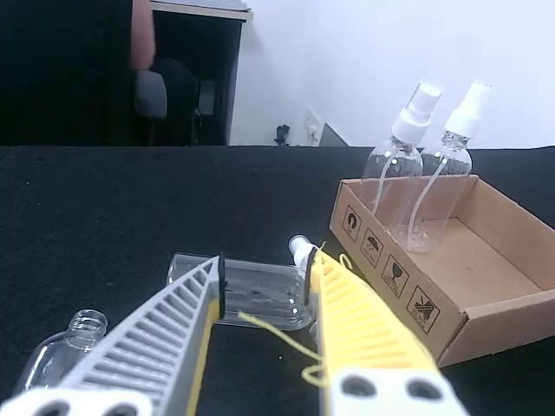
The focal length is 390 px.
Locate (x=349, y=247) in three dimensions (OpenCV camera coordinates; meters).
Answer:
(0.070, 0.037, 0.335)

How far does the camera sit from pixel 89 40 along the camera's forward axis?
23.55 inches

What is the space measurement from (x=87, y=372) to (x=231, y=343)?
184 mm

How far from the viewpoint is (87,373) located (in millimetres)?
74

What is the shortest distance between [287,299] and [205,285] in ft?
0.589

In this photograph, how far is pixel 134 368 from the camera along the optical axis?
0.077 meters

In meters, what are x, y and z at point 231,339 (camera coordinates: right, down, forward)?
(-0.023, 0.086, 0.252)

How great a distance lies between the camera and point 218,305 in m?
0.111

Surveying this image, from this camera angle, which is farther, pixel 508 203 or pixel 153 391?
pixel 508 203

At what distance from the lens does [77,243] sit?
0.992ft

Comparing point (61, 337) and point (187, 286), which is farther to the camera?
point (61, 337)

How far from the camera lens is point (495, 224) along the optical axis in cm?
36.9

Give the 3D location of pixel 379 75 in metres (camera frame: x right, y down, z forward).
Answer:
(0.316, -0.362, 1.116)

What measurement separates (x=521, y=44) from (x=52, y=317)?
84.4cm

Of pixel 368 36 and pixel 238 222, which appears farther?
pixel 368 36

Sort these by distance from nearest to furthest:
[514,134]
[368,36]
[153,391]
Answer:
1. [153,391]
2. [514,134]
3. [368,36]

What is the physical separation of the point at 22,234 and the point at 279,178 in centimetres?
24.0

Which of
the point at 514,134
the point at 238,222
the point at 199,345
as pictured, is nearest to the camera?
the point at 199,345

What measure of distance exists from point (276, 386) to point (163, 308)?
161 millimetres

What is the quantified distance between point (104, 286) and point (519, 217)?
0.345 m

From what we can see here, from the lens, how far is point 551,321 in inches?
10.73

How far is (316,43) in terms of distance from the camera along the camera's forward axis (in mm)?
1440

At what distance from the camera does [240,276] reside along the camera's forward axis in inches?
11.20
